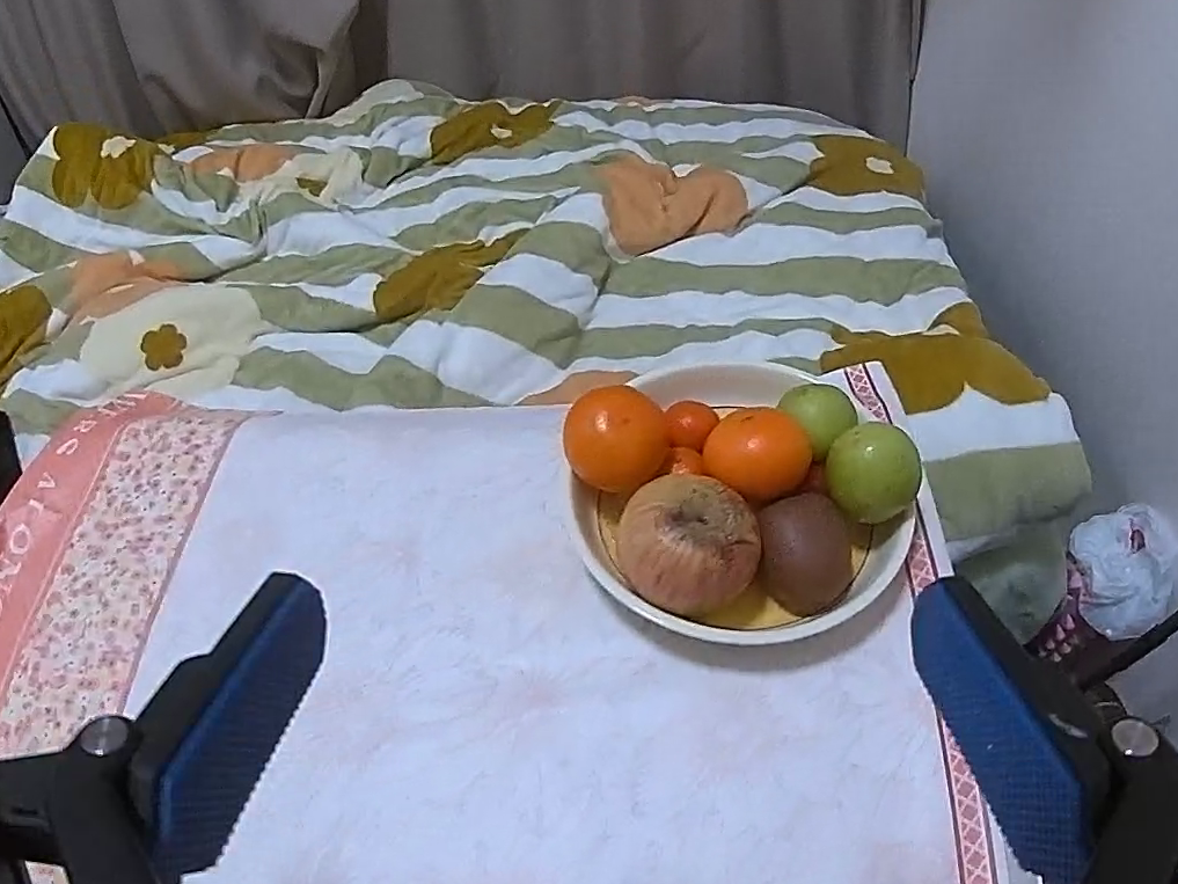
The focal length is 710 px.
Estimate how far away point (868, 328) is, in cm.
80.4
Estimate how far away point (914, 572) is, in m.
0.370
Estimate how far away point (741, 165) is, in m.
1.045
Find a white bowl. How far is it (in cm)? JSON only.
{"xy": [895, 563], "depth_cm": 34.3}
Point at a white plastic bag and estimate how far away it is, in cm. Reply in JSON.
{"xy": [1119, 552], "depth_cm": 64.3}
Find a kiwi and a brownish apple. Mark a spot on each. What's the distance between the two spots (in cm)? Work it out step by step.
Kiwi: at (804, 552), depth ≈ 34.5 cm
Brownish apple: at (689, 540), depth ≈ 32.1 cm
Gap in the image plane ≈ 6.3 cm
Depth gap = 34.5 - 32.1 = 2.4 cm
Distance = √(gap in the image plane² + depth gap²) = √(6.3² + 2.4²) = 6.7 cm
